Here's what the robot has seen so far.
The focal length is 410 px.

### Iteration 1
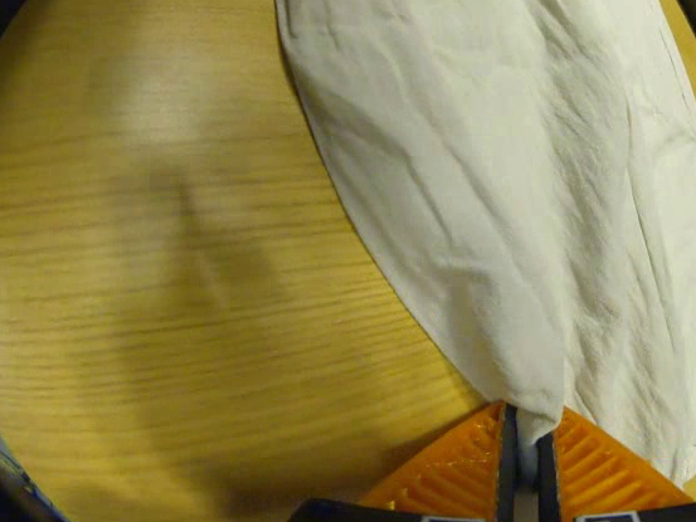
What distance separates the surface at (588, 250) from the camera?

Around 5.5 inches

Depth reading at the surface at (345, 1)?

Around 4.3 inches

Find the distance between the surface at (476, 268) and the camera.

Around 4.7 inches

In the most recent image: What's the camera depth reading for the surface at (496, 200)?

Around 4.9 inches


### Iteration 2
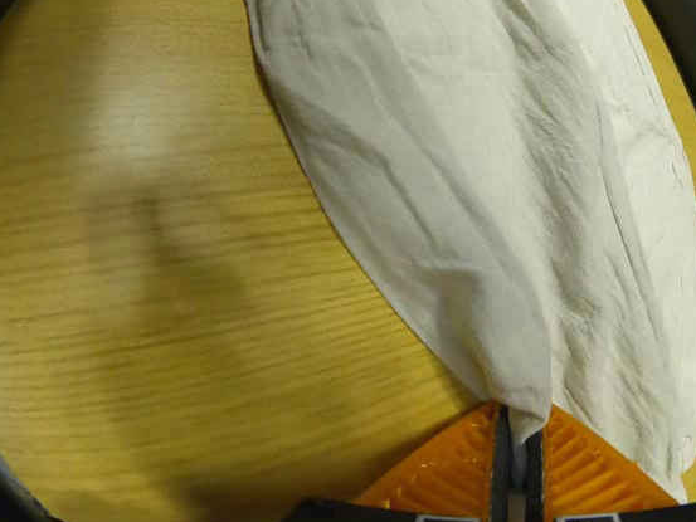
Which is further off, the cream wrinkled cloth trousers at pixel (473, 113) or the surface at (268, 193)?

The cream wrinkled cloth trousers at pixel (473, 113)

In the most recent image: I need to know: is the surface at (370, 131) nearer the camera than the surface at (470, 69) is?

Yes

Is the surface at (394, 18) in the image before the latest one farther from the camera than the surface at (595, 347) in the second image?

No

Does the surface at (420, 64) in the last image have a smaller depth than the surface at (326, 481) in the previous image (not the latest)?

No

